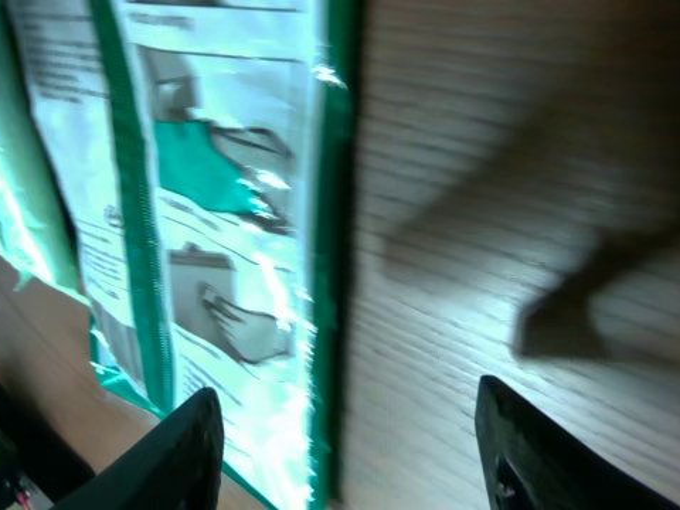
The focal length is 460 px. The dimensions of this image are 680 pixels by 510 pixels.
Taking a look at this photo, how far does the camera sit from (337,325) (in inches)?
5.14

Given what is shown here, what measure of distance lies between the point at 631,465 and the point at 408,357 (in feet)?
0.173

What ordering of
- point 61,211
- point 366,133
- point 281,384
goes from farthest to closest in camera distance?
point 61,211, point 281,384, point 366,133

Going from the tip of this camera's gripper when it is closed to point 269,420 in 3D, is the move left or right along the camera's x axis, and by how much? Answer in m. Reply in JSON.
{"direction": "left", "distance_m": 0.020}

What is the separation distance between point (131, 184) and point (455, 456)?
0.123 meters

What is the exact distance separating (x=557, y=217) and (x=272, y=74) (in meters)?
0.062

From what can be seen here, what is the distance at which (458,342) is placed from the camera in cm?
11.0

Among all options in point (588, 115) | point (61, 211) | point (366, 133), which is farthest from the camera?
point (61, 211)

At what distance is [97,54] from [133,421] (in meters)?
0.201

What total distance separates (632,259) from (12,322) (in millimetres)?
371

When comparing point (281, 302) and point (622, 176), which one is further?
point (281, 302)

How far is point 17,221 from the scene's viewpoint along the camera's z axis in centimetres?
18.4

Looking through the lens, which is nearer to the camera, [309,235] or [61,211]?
[309,235]

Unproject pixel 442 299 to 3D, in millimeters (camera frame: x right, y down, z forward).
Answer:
(24, 10, 107)

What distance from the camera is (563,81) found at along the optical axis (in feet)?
0.253

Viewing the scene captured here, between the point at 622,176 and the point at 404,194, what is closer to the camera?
the point at 622,176

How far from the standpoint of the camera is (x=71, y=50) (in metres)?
0.135

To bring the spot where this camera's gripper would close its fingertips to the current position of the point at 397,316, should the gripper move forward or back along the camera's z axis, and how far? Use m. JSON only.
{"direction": "forward", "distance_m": 0.022}

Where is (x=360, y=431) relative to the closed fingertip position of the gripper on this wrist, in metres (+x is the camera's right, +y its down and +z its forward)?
(0.007, 0.020, 0.048)

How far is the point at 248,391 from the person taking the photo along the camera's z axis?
0.456 ft

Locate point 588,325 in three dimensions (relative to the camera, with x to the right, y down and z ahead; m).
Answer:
(0.049, 0.014, 0.091)

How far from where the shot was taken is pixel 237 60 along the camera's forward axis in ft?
0.307

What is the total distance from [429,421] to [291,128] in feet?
0.278

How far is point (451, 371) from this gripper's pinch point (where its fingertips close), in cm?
3.5

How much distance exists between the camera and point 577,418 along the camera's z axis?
0.326ft

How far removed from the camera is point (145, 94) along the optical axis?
0.117m

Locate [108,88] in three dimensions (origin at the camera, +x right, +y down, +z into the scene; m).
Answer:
(-0.066, -0.048, 0.130)
